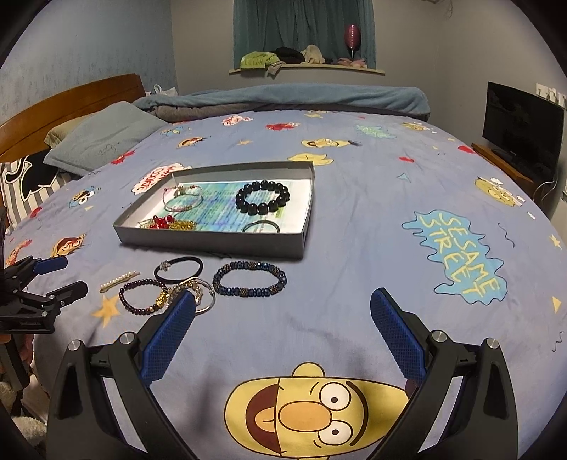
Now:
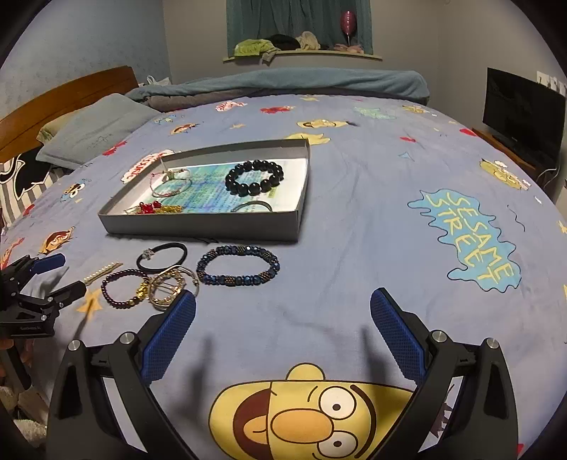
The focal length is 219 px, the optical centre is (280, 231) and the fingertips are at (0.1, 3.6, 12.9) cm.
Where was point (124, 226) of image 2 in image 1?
[139, 238]
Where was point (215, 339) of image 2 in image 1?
[230, 342]
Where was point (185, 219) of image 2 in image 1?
[199, 235]
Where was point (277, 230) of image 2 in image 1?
[284, 248]
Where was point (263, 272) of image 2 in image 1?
[272, 285]
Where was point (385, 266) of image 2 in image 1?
[380, 280]
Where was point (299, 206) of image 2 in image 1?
[305, 227]
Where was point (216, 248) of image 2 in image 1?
[230, 263]
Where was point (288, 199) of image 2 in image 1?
[294, 220]
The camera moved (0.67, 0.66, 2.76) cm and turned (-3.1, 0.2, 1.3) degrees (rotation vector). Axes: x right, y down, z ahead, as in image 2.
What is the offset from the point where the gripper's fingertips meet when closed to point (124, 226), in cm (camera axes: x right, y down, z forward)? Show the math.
In image 1: (139, 238)
Lens distortion: too large to triangulate
Estimated depth ≈ 23.5 cm
Right of the camera ≈ -20.7 cm
Down from the camera ≈ -0.6 cm
From the fingertips = (right, down, depth) - fingertips = (-20.7, -0.6, 23.5) - (0.1, 3.6, 12.9) = (-20.8, -4.2, 10.6) cm
Between the fingers? no
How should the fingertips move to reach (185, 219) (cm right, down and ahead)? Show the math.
In image 1: (199, 235)
Lens distortion: too large to triangulate
Estimated depth ≈ 20.4 cm
Right of the camera ≈ -9.5 cm
Down from the camera ≈ -1.3 cm
From the fingertips = (right, down, depth) - fingertips = (-9.5, -1.3, 20.4) - (0.1, 3.6, 12.9) = (-9.6, -4.9, 7.5) cm
Between the fingers? no
